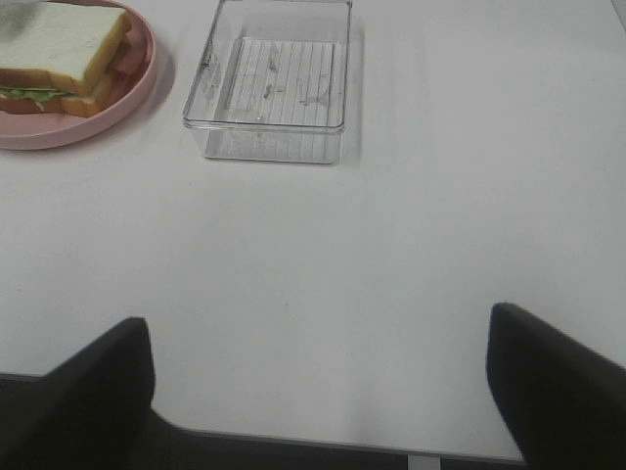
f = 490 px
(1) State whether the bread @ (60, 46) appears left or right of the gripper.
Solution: Left.
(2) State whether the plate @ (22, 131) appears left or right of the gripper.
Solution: Left.
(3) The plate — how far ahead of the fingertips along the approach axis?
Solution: 34.3 centimetres.
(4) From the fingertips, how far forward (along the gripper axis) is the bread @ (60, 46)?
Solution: 37.7 centimetres.
